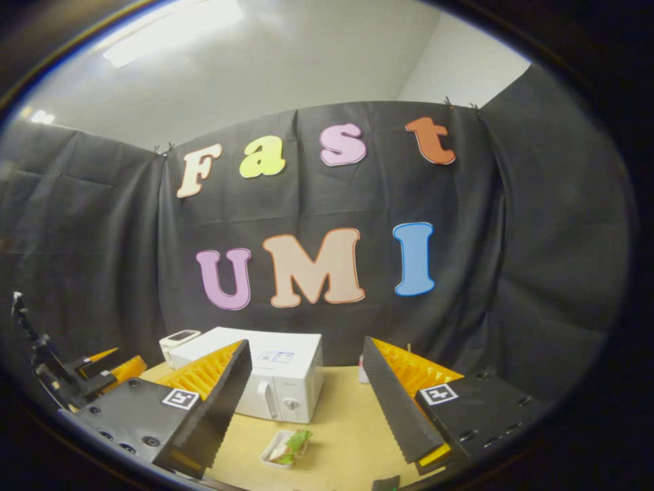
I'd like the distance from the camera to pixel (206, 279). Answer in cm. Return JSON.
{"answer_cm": 89.4}
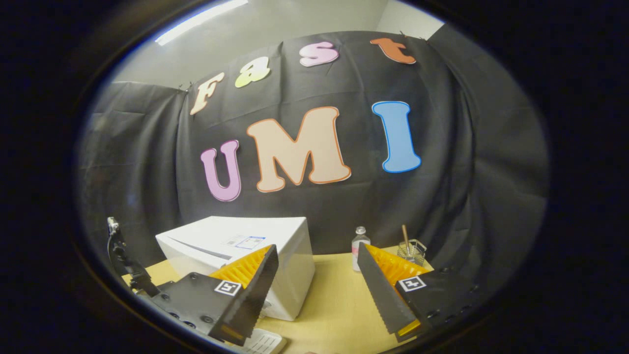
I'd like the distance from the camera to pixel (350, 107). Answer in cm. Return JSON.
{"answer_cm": 52.0}
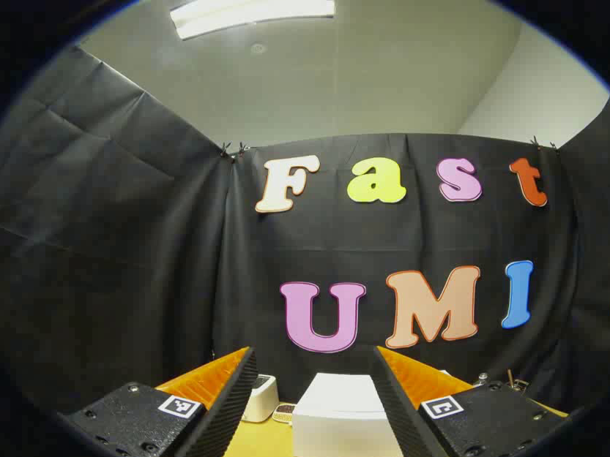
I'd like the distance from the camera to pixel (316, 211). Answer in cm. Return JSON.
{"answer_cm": 88.1}
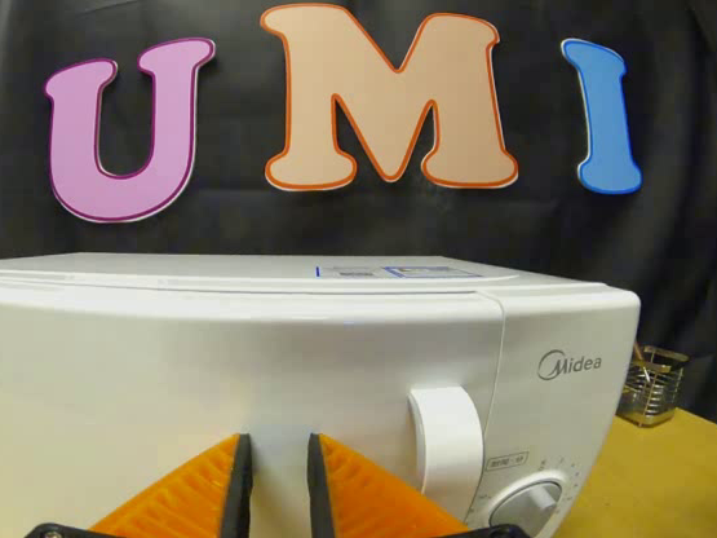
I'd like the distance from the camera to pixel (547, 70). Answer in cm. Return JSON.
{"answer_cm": 52.4}
